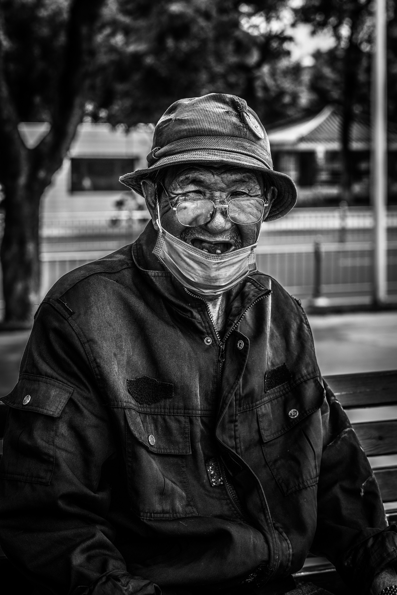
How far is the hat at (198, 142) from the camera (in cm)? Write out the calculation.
Endpoints: (123, 175), (289, 210)
Actual size ≈ 25.5 cm
Apparent size = √((289 − 123)² + (210 − 175)²) = 170 px
Focal length ≈ 1390 px
Depth = focal length × actual size / apparent size = 1390 × 25.5 / 170 = 208.5 cm
